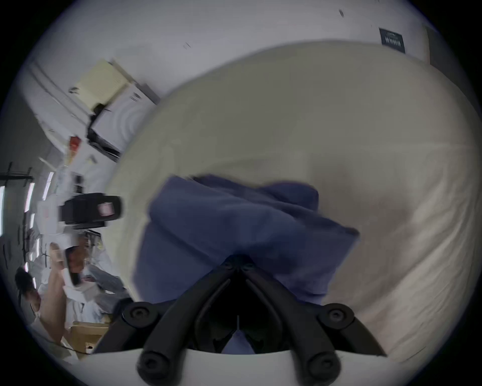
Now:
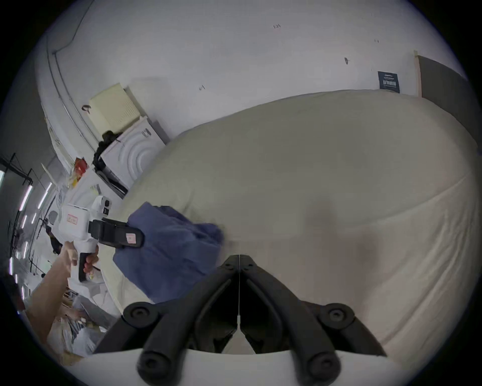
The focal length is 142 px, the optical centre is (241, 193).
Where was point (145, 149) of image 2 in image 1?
[136, 112]
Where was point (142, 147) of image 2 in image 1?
[133, 111]
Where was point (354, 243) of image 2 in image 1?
[299, 170]
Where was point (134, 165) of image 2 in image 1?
[126, 130]
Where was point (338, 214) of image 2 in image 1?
[284, 139]
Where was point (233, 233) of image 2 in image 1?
[184, 167]
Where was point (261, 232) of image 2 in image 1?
[204, 161]
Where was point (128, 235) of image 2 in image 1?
moved
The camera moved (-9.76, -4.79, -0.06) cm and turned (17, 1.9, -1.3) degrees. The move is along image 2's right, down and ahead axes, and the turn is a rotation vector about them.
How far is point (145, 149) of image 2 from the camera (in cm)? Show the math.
In image 1: (136, 112)
Lens distortion: too large to triangulate
Depth ≈ 101.5 cm
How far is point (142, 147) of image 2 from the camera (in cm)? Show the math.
In image 1: (133, 111)
Lens distortion: too large to triangulate
Depth ≈ 98.6 cm
